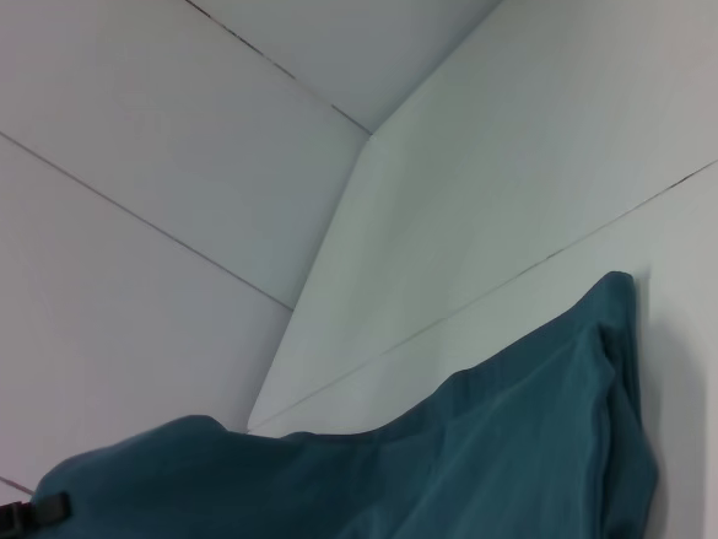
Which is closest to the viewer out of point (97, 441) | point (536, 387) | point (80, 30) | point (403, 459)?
point (536, 387)

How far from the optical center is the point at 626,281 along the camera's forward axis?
43.7cm

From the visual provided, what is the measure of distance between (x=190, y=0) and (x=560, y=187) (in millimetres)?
819

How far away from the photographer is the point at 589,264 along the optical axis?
49.0cm

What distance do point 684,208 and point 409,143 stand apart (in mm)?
667

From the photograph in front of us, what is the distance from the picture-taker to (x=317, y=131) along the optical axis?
1.279 m

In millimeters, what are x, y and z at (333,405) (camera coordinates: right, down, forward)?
(-26, 139, 759)

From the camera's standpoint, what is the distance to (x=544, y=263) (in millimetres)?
544

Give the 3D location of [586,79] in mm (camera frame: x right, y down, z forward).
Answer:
(204, -171, 665)

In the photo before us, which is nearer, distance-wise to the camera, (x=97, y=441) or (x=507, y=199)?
(x=507, y=199)

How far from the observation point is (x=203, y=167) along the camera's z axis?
3.741 feet

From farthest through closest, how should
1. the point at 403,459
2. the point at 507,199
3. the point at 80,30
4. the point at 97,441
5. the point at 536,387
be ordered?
the point at 80,30 > the point at 97,441 > the point at 507,199 > the point at 403,459 > the point at 536,387

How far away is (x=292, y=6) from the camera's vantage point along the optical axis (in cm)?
115.2

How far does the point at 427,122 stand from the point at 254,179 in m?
0.301

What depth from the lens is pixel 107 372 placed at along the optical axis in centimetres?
97.3

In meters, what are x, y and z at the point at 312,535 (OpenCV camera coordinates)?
(-0.032, 0.186, 0.526)

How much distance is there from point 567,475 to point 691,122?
0.247 meters

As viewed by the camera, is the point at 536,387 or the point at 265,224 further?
the point at 265,224

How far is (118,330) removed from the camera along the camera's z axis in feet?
3.274

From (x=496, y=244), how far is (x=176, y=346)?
555mm

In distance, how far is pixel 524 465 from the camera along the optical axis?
1.362 feet

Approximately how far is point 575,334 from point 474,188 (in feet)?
1.051
